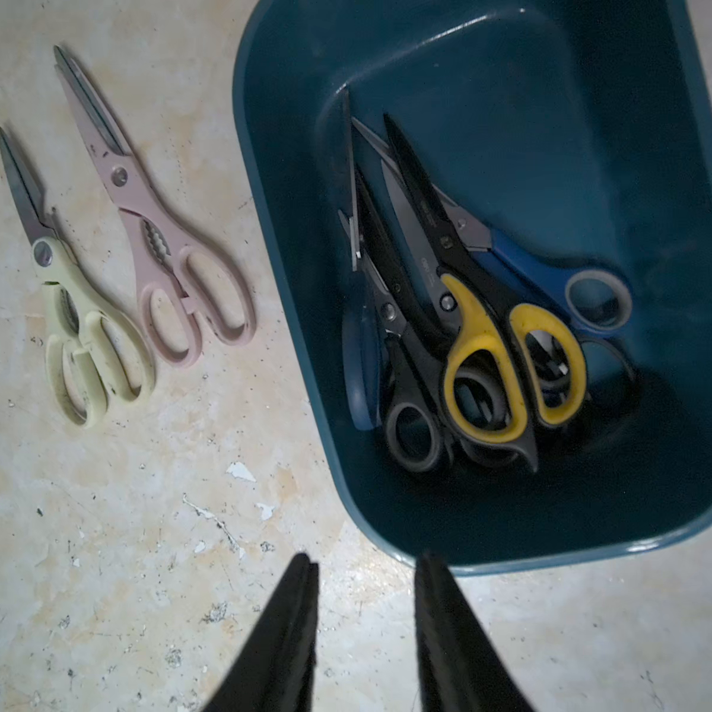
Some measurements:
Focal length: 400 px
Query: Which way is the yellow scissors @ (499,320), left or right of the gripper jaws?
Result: right
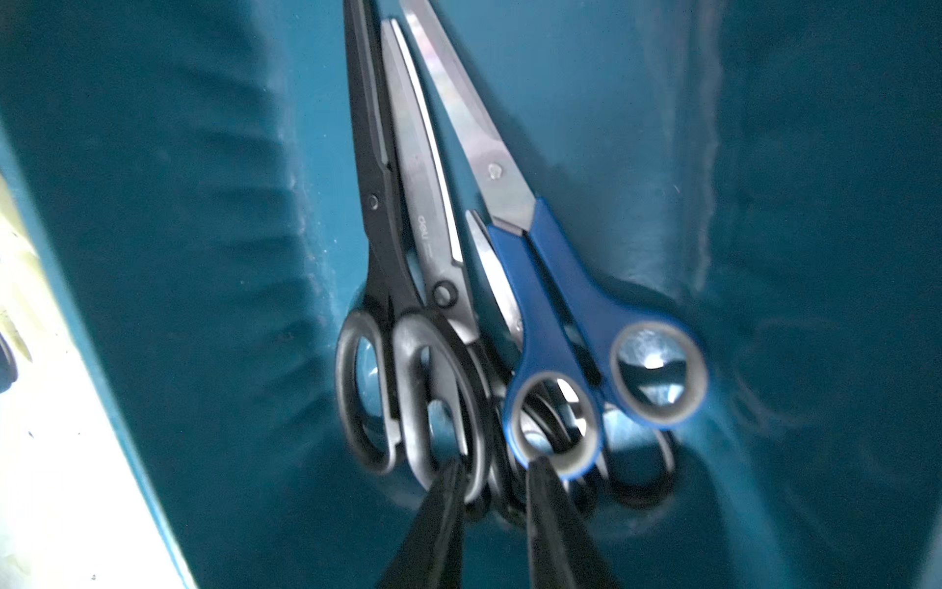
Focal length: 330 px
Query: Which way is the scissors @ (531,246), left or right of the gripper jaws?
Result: right
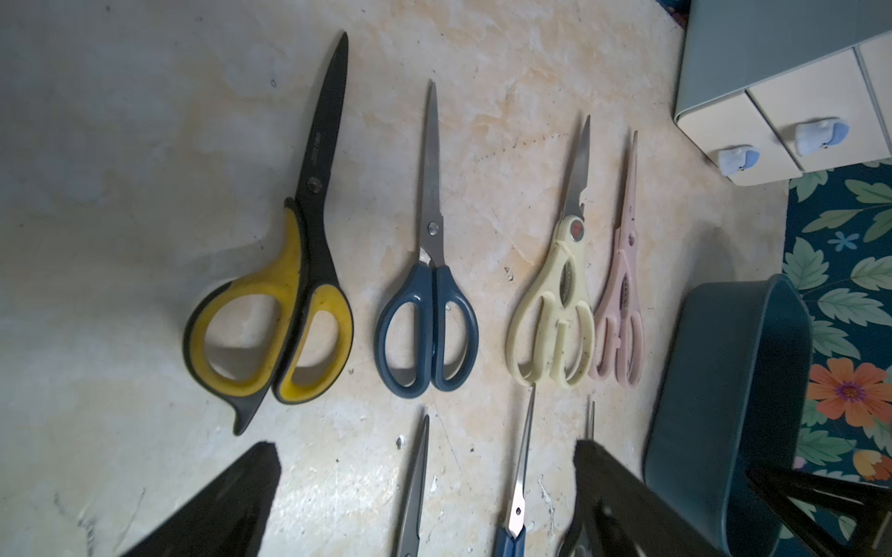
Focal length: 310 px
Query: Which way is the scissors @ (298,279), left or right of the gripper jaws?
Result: left
